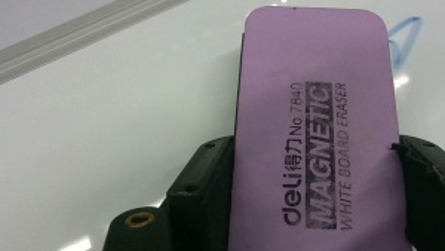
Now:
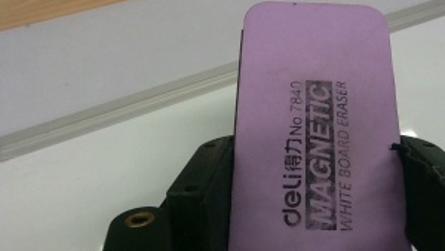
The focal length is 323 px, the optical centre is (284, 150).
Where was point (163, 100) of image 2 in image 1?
[28, 64]
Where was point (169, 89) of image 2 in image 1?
[36, 49]
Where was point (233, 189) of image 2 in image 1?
on the gripper
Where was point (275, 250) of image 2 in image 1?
moved
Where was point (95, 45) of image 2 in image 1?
out of view
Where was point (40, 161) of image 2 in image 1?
out of view
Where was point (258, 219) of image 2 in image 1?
moved
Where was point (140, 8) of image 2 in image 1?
out of view
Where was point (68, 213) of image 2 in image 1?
out of view
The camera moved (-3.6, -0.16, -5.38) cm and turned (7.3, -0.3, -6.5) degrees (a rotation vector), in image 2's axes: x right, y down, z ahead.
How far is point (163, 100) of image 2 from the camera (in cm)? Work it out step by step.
Same point in image 1: (28, 64)
Lens distortion: small
With the camera's turn undone = (28, 64) rotated by (-7.3, 0.3, 6.5) degrees = (47, 80)
Disparity in x = 47 − 163 = -116 px
Pixels from centre = 47 − 284 = -237 px
Depth = (focal length × move right − pixels from centre × move ahead) ÷ disparity = (323 × (-3.6) − (-237) × (-5.38)) ÷ (-116) = (-1162.8 − 1275.06) ÷ (-116) = -2437.86 ÷ (-116) = 21.0 cm
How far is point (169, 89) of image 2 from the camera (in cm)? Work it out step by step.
Same point in image 1: (36, 49)
Lens distortion: small
With the camera's turn undone = (36, 49) rotated by (-7.3, 0.3, 6.5) degrees = (58, 67)
Disparity in x = 58 − 169 = -111 px
Pixels from centre = 58 − 284 = -226 px
Depth = (focal length × move right − pixels from centre × move ahead) ÷ disparity = (323 × (-3.6) − (-226) × (-5.38)) ÷ (-111) = (-1162.8 − 1215.88) ÷ (-111) = -2378.68 ÷ (-111) = 21.4 cm
